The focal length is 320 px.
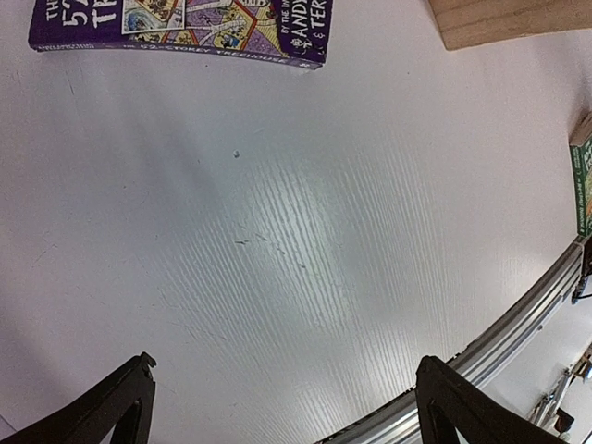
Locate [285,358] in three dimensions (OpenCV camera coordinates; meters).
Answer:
(-0.002, 0.126, 0.261)

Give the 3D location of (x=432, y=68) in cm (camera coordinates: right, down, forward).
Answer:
(12.9, -13.1, 24.0)

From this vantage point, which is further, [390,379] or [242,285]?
[390,379]

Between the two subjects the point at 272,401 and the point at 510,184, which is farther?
the point at 510,184

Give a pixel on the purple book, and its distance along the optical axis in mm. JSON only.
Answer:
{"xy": [177, 28], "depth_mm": 158}

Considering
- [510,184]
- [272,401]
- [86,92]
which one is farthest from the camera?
[510,184]

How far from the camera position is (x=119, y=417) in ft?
0.229

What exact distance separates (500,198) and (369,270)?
19.1 cm

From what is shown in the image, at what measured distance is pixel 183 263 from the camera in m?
0.214

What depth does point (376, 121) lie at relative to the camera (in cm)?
23.4

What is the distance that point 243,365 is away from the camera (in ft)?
0.821

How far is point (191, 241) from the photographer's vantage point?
0.697 feet

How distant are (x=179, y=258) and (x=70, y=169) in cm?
9.9

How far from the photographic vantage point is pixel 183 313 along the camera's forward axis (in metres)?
0.222

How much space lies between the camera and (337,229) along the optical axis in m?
0.245

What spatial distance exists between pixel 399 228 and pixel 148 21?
249mm

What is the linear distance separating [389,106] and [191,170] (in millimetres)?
161

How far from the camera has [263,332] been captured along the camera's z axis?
0.247m
